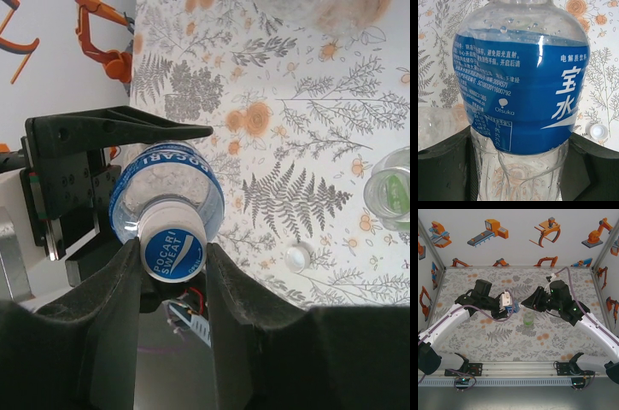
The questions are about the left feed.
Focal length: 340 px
- From the camera's point of view, which is nearer: the blue-label bottle @ (160, 174) or the loose white cap @ (299, 256)?
- the blue-label bottle
- Estimate, in the real 3D scene, the distance from the spot at (76, 50) to the green-tinted bottle @ (409, 192).
- approximately 0.696 m
- The bottle cap @ (173, 247) or the green-tinted bottle @ (409, 192): which one is farther away from the camera?
- the green-tinted bottle
- Along the viewing direction, how far away is the spot at (300, 296)?
- approximately 0.434 m
- What's the distance from my viewpoint to the spot at (68, 43)?
- approximately 0.666 m
